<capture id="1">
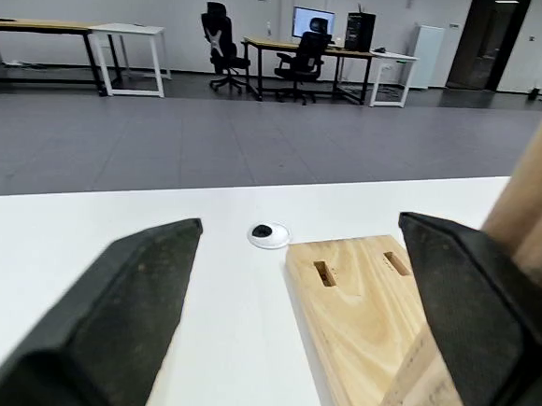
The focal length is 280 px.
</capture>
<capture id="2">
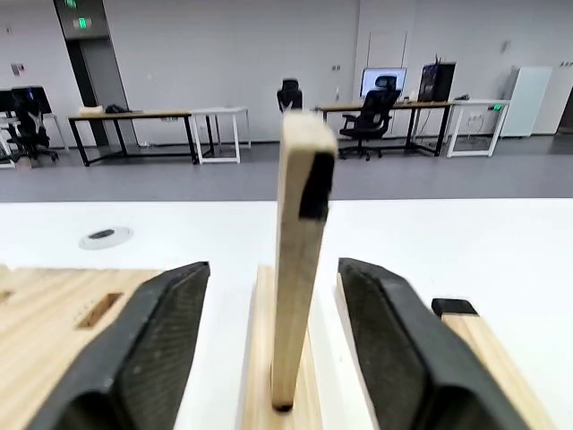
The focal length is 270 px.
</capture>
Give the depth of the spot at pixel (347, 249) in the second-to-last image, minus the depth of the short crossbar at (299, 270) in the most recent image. 8.5 inches.
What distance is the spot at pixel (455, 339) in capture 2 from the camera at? 2.3 inches.
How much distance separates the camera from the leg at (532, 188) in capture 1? 2.7 inches.
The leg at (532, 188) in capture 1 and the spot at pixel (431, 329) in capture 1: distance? 1.8 inches.
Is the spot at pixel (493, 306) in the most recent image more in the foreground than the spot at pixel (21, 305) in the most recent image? No.
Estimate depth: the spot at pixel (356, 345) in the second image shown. 3.4 inches.
